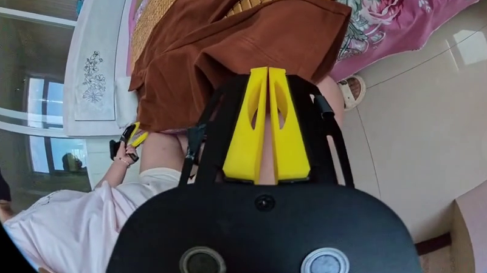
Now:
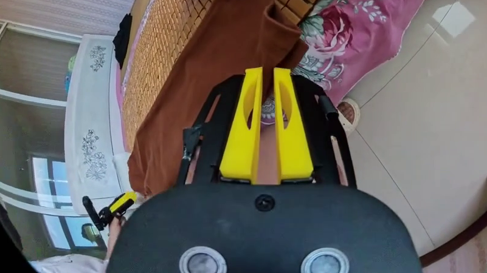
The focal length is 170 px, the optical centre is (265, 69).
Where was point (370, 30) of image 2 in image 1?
[415, 14]
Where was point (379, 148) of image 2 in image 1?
[372, 132]
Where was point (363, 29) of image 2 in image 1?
[410, 10]
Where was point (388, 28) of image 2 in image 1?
[428, 19]
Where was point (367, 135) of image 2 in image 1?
[365, 115]
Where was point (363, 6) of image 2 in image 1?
out of view
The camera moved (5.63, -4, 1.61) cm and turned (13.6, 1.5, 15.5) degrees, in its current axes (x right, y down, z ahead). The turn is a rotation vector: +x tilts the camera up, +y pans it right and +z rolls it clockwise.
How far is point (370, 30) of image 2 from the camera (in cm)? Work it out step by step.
In image 1: (415, 14)
Lens distortion: too large to triangulate
Depth ≈ 19.4 cm
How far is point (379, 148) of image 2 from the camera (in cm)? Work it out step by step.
In image 1: (372, 132)
Lens distortion: too large to triangulate
Depth ≈ 53.2 cm
